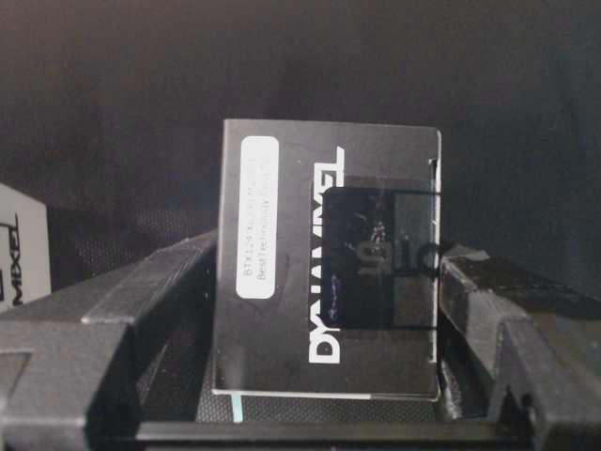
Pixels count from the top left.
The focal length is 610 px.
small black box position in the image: (330, 255)
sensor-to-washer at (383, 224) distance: no washer in view
